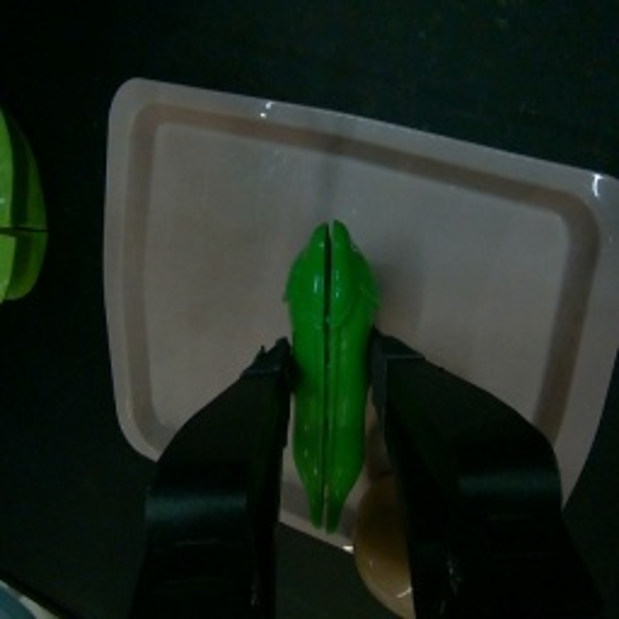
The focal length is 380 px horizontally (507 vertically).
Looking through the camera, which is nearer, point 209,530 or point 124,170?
point 209,530

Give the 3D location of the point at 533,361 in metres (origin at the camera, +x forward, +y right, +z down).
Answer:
(0.149, 0.088, 0.016)

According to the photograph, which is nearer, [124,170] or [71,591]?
[124,170]

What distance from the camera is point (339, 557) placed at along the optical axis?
19.8 centimetres

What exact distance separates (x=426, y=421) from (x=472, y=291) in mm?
79

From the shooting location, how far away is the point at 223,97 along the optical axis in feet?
0.51

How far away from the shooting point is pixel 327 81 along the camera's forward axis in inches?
5.95

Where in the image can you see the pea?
[330,310]

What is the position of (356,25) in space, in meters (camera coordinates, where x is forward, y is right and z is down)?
(0.144, 0.017, -0.081)

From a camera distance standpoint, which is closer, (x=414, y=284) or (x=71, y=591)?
(x=414, y=284)

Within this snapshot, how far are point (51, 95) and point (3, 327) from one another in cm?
12.3

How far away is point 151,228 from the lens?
190mm

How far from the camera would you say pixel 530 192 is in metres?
0.14

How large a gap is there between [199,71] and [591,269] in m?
0.17

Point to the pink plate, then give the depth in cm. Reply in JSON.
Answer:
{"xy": [204, 233], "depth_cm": 18.2}

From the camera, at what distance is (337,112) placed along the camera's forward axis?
14.5 cm

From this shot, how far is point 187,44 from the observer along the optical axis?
0.17 m

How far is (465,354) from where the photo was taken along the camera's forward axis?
6.18 inches

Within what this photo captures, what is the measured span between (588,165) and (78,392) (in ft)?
0.90
